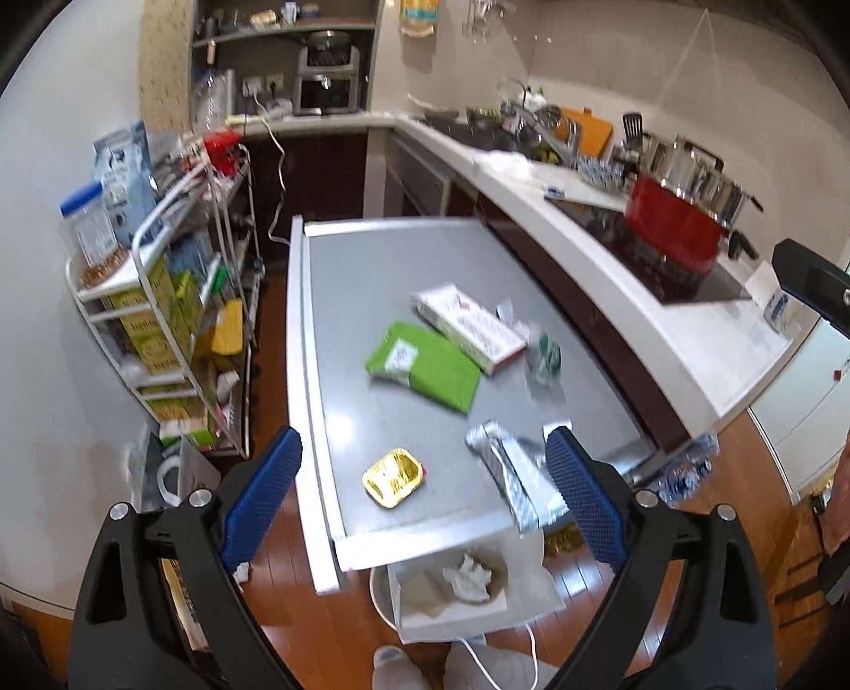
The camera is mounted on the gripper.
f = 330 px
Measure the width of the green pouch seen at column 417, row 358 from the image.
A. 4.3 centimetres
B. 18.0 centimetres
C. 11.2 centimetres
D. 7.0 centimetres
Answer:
C
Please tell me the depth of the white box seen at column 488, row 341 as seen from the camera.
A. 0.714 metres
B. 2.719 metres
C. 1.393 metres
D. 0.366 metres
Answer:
D
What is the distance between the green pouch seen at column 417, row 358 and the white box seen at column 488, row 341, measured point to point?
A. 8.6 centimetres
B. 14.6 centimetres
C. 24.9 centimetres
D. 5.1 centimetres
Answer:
A
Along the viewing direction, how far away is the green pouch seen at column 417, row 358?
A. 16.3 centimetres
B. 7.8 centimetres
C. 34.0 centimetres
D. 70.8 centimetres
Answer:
C
